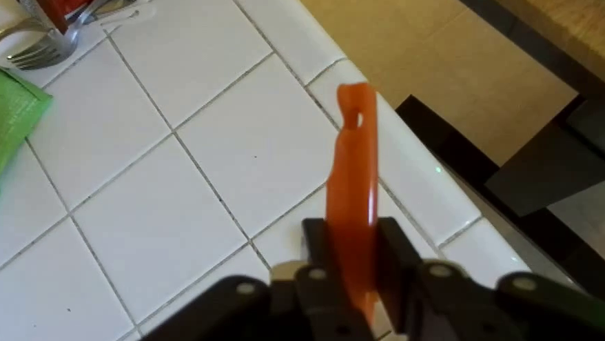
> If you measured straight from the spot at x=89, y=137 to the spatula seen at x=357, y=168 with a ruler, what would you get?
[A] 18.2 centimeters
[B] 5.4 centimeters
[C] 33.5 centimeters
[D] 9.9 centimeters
[C] 33.5 centimeters
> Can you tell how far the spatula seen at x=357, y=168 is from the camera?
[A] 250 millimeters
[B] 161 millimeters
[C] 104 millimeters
[B] 161 millimeters
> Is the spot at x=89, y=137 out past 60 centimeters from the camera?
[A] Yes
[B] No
[B] No
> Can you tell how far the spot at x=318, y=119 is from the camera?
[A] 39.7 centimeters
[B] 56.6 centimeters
[A] 39.7 centimeters
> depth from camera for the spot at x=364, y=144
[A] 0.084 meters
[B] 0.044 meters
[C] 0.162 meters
[C] 0.162 meters
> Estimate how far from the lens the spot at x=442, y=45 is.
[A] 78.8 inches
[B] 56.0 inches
[B] 56.0 inches
